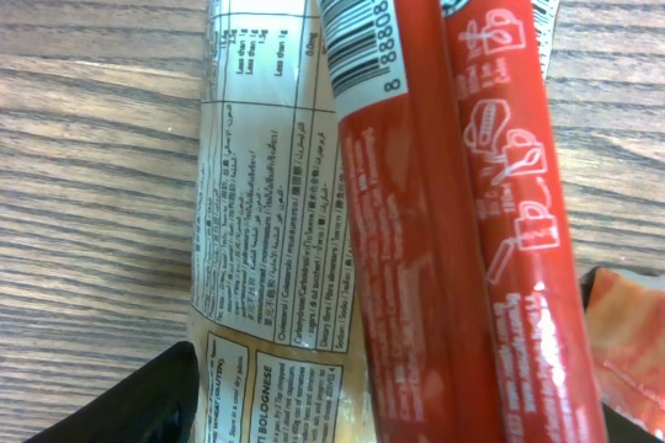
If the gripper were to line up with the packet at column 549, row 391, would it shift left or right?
Right.
